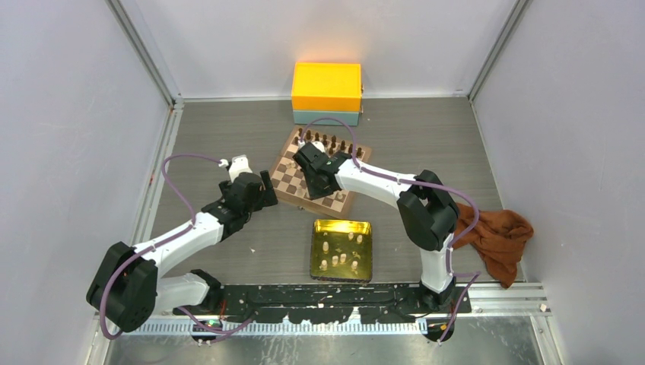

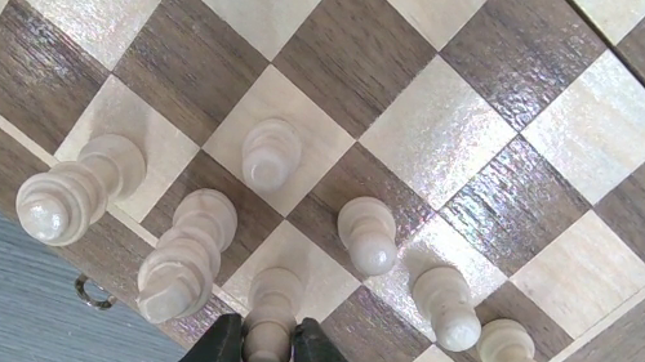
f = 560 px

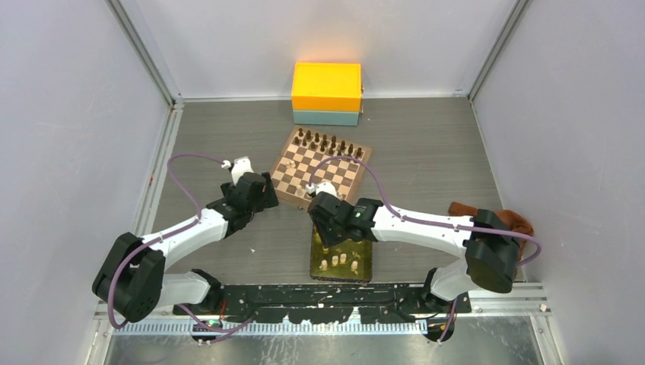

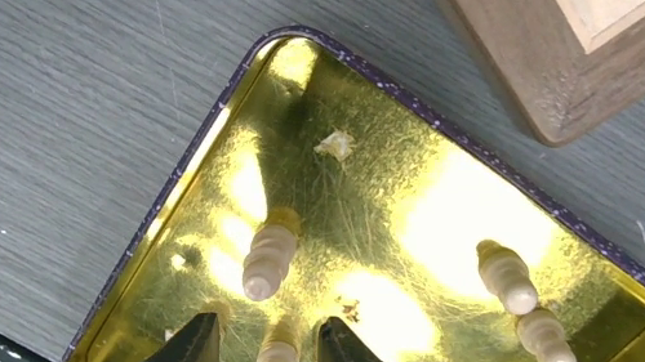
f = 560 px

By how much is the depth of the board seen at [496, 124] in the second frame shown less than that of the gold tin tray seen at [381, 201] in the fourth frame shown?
6 centimeters
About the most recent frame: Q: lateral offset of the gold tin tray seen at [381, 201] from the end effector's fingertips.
4 centimeters right
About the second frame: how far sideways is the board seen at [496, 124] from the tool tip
6 centimeters right
